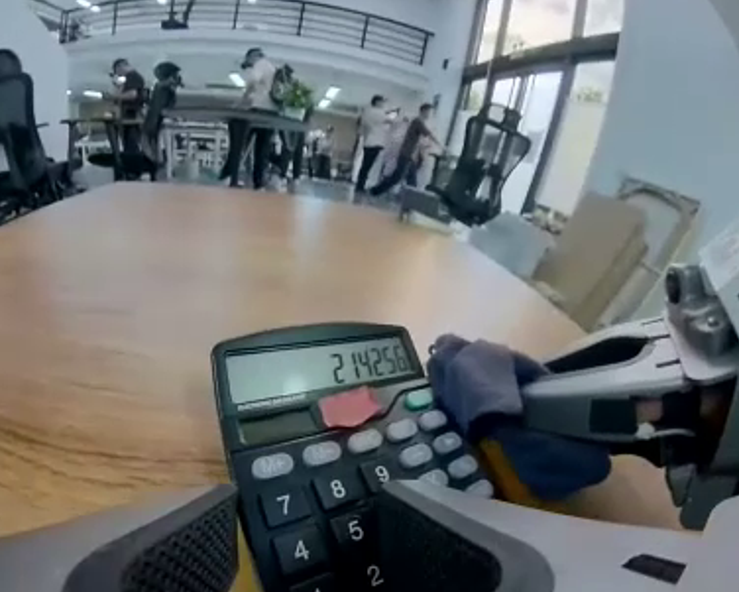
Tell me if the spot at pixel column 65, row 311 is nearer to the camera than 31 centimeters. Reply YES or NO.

YES

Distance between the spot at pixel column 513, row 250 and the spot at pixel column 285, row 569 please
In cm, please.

289.3

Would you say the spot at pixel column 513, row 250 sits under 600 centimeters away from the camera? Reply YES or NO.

YES

